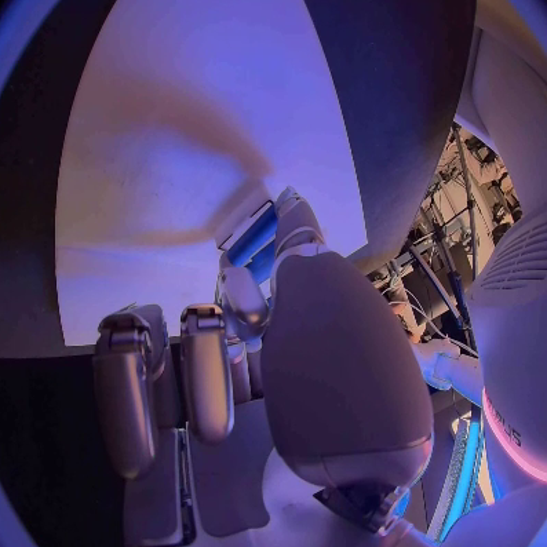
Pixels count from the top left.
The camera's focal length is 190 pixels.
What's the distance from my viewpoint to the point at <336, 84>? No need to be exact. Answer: 8 cm
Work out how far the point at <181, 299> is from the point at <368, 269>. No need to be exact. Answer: 56 cm
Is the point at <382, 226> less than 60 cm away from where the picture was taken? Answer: yep
